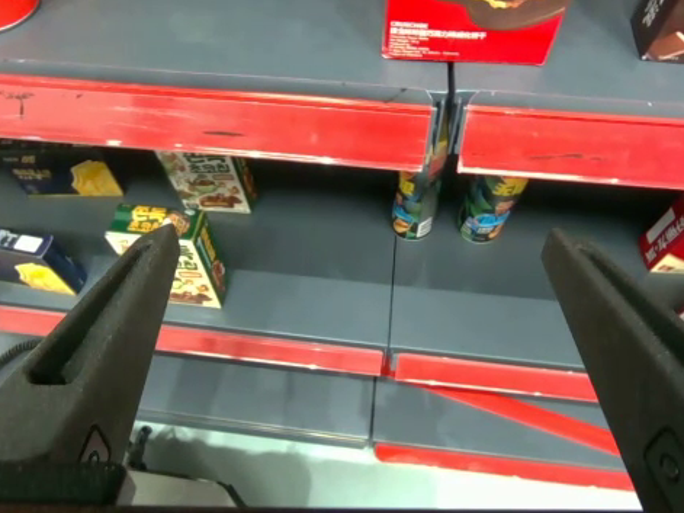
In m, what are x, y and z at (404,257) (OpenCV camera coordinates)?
(0.093, 0.002, 0.711)

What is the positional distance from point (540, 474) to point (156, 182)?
0.964 metres

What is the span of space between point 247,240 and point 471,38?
1.643 feet

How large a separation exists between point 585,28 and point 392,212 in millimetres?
412

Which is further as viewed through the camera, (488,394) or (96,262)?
(488,394)

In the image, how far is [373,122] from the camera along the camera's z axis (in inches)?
12.08

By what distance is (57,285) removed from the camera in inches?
26.27

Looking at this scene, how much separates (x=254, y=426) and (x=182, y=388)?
0.195 m

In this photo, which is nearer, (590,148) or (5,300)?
(590,148)

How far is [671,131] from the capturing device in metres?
0.302

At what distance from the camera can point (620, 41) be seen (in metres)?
0.322

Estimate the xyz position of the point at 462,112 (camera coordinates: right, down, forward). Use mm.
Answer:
(75, -90, 297)

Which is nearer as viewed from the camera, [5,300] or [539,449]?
[5,300]

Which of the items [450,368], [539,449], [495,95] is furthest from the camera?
[539,449]

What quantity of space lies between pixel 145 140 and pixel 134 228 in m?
0.235

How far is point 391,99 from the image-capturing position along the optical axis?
0.972 ft

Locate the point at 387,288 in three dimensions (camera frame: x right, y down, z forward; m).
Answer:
(0.064, 0.046, 0.684)

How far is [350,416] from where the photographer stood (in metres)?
1.017

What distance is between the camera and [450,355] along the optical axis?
639 millimetres

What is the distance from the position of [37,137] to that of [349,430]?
84.6cm

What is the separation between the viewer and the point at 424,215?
0.687 metres

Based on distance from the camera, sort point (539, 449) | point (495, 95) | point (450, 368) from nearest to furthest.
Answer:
1. point (495, 95)
2. point (450, 368)
3. point (539, 449)

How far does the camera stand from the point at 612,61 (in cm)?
31.1
